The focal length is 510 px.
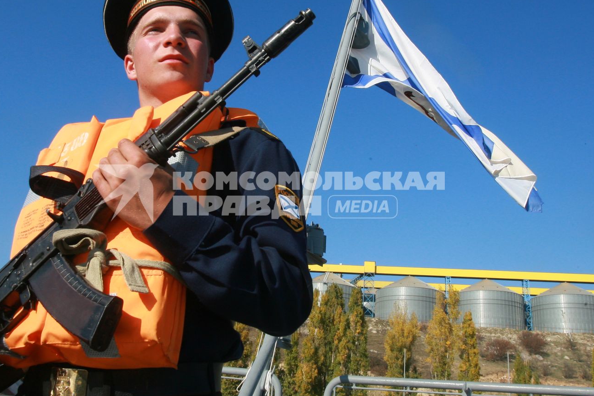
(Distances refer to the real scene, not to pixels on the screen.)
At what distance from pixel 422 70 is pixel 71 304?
524 centimetres

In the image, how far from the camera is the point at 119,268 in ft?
4.35

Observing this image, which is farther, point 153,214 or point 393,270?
point 393,270

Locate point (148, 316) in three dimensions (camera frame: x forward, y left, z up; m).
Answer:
(1.21, 0.36, -0.28)

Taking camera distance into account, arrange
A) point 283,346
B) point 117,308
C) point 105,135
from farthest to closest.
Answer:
1. point 283,346
2. point 105,135
3. point 117,308

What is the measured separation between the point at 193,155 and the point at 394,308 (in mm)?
57708

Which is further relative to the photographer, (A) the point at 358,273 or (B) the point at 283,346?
(A) the point at 358,273

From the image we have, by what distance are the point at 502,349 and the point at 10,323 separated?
57774 mm

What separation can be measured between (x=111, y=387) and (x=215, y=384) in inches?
12.1

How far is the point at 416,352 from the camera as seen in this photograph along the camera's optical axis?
51.4 meters

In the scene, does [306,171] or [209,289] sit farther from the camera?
[306,171]

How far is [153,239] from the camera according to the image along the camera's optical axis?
1.30 meters

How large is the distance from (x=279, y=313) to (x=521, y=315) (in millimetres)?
63288

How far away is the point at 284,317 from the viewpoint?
1.36m

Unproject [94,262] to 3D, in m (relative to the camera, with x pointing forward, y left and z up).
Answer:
(1.30, 0.53, -0.17)

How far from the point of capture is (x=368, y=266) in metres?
61.5

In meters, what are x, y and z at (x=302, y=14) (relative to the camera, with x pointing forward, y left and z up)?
(1.69, -0.02, 0.61)

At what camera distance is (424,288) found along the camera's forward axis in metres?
58.0

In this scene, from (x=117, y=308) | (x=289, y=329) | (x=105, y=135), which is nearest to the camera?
(x=117, y=308)

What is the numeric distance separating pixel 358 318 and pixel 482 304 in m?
21.0

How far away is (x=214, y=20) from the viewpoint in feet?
7.33

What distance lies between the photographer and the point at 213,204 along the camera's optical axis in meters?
1.54

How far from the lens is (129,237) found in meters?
1.39
